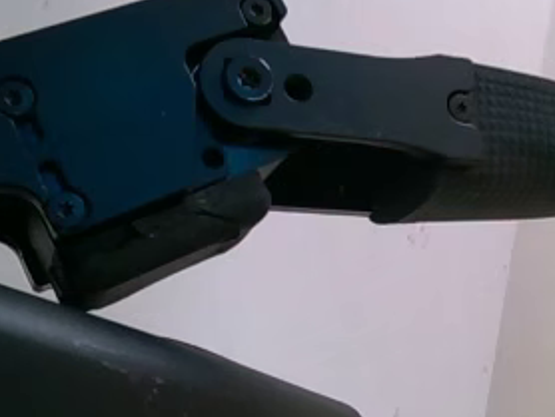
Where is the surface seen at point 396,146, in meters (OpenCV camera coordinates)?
(0.015, -0.008, 0.096)

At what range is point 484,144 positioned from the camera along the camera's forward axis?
0.100 metres

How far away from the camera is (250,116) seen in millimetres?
90

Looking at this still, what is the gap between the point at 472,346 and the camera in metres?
0.548

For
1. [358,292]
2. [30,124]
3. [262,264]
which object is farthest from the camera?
[358,292]

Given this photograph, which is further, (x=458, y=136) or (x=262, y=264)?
(x=262, y=264)

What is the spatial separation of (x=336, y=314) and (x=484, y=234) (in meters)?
0.226

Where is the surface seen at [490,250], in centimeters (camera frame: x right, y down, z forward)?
(15.7, 3.1, 57.6)

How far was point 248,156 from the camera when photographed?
0.299ft

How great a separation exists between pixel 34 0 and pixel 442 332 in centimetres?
35.9

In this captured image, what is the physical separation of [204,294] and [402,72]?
20.3 centimetres

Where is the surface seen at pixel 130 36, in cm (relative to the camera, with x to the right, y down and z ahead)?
(-1.7, -2.0, 9.1)

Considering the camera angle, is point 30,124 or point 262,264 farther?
point 262,264

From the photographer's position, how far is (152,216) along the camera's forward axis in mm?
89

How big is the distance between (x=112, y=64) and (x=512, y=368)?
0.821 m

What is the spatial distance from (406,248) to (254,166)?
367mm

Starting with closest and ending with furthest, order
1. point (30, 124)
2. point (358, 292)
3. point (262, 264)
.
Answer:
1. point (30, 124)
2. point (262, 264)
3. point (358, 292)

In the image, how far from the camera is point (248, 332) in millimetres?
316

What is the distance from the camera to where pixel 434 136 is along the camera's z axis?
0.097 metres

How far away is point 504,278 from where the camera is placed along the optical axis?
1.983 ft

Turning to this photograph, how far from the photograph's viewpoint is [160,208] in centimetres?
8.8
